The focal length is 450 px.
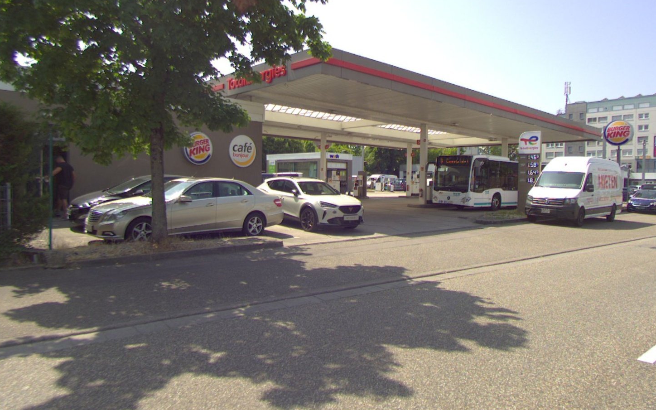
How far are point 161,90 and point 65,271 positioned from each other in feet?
10.9

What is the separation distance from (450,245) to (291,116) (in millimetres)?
19560

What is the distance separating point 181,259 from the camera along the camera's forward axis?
808cm

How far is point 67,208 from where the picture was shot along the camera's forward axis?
11804mm

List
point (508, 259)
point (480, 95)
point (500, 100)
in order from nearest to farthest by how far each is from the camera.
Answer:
point (508, 259), point (480, 95), point (500, 100)

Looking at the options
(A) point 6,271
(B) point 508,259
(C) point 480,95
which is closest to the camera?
(A) point 6,271

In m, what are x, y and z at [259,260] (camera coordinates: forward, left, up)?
(8.38, 1.28, -0.98)

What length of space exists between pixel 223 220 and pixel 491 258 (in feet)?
20.2

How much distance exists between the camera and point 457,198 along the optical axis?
79.2 feet

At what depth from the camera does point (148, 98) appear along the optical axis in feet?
26.3

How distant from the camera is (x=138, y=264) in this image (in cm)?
757

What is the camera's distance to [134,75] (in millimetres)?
7735

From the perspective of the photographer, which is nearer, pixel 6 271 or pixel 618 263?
pixel 6 271

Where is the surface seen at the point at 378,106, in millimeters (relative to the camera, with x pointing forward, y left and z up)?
(22415, -2546, 4732)

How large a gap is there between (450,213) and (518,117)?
729 centimetres

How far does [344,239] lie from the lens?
11439 mm

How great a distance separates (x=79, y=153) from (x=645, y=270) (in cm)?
1073

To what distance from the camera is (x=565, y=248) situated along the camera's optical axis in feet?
37.1

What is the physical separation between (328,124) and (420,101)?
11.0 m

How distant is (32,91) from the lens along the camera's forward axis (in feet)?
25.5

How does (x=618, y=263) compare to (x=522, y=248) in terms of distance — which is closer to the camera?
(x=618, y=263)

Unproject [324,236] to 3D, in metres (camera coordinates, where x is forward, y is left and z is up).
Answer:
(11.94, 0.09, -0.80)
